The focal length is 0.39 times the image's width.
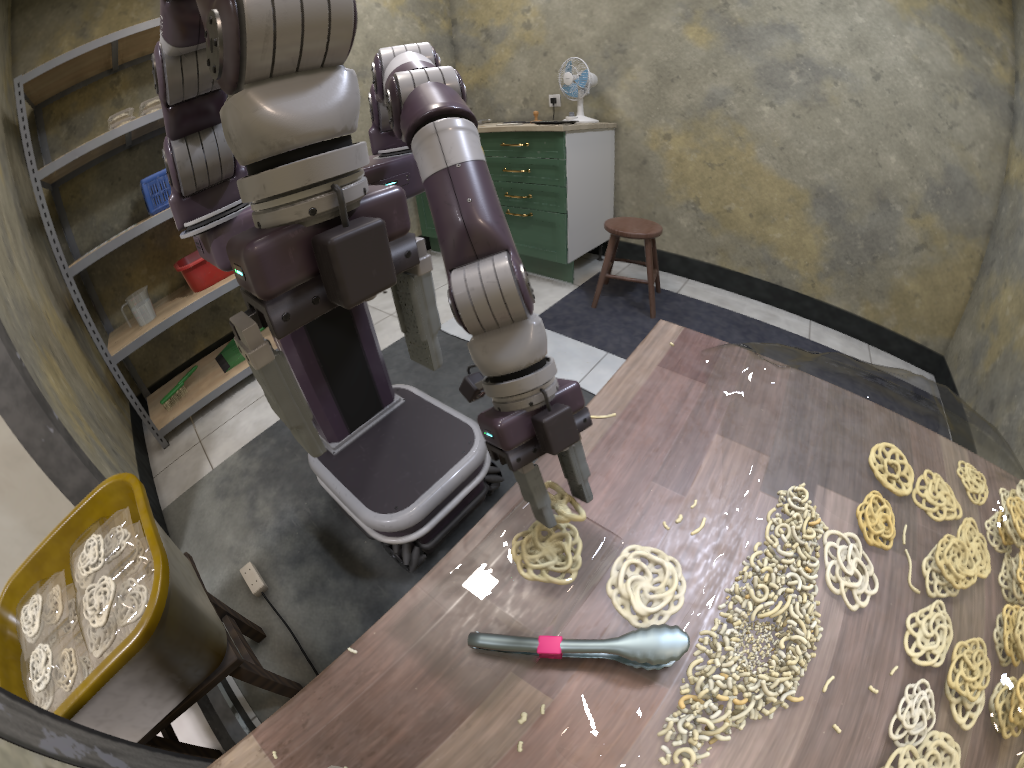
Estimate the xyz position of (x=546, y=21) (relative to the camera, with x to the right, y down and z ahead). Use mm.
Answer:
(212, -2223, 1718)

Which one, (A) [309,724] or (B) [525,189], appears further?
(B) [525,189]

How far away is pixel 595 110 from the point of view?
195.2 cm

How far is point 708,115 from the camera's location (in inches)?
62.28

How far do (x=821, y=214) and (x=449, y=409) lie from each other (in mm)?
2039

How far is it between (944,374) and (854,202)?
3.486 ft

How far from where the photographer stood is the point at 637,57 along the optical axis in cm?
159.6

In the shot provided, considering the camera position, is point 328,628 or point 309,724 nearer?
point 309,724

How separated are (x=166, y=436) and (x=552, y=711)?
6.791 ft

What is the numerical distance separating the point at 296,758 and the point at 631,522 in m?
0.485

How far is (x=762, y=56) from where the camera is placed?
1.198 m

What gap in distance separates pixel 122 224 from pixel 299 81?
2139 mm

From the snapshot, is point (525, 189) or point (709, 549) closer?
point (709, 549)

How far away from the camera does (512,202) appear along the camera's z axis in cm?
205.0

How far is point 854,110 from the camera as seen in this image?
105.6cm

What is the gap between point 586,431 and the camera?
1.927 feet

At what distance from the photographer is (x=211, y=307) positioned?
5.642 ft

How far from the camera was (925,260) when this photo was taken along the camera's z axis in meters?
1.160

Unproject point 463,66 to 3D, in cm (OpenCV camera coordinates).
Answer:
(-35.3, -231.2, 223.9)

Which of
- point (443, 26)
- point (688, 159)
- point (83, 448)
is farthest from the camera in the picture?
point (443, 26)

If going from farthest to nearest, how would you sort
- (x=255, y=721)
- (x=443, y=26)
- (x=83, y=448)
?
(x=443, y=26), (x=83, y=448), (x=255, y=721)

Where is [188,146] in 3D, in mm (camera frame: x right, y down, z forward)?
(-421, -309, 329)

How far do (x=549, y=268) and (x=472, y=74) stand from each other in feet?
5.350
